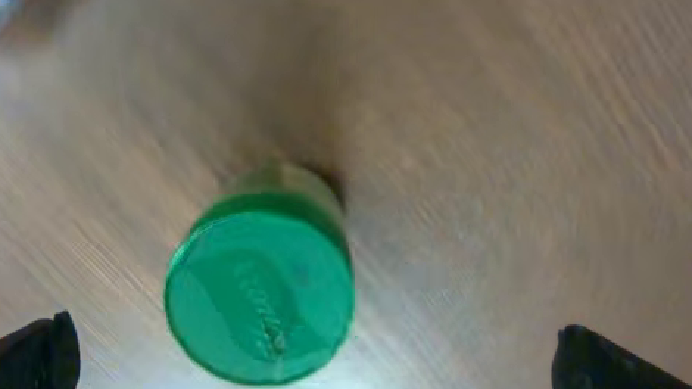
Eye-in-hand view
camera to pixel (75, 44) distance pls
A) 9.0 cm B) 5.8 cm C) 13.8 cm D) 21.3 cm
D
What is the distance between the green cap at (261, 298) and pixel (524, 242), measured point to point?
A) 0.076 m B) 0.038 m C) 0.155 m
C
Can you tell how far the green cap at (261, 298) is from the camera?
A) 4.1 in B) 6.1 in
B
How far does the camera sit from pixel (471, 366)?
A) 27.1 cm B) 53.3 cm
A
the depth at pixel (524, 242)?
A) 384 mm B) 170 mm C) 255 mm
C
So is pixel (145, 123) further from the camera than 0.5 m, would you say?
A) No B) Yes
A
